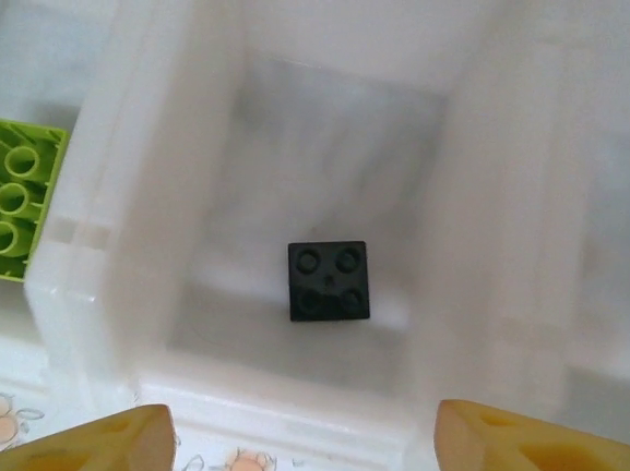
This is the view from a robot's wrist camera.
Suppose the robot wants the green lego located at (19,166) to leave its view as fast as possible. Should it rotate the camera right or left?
Right.
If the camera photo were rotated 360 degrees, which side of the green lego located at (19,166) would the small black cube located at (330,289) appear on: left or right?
Right.
